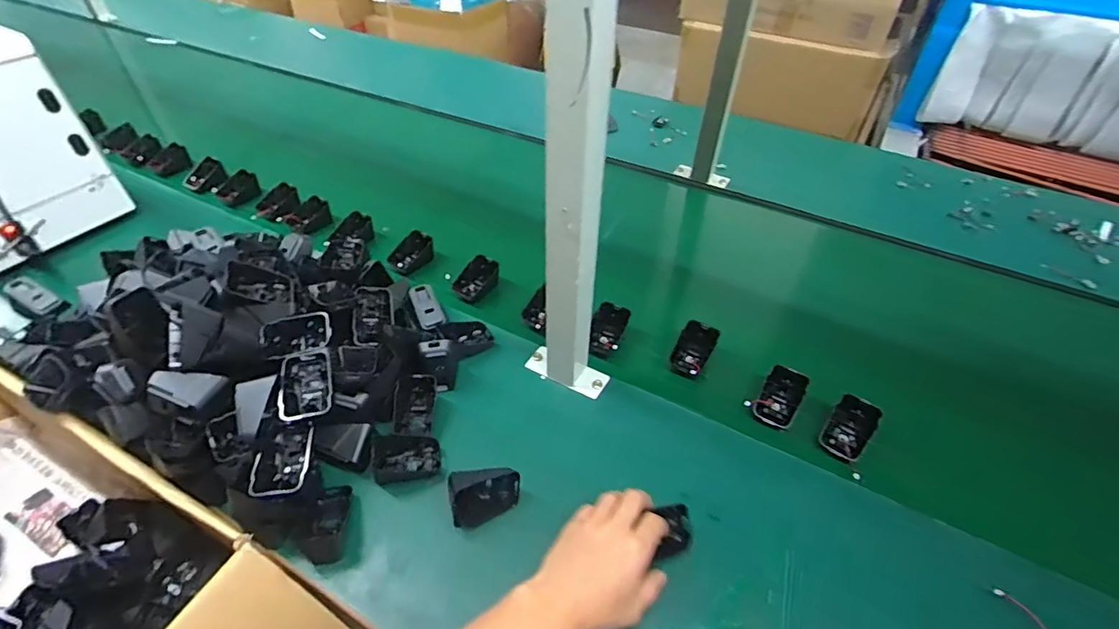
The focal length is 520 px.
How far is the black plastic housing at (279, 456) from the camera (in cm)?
49.1
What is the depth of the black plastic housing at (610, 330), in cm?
70.2
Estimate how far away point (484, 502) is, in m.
0.501
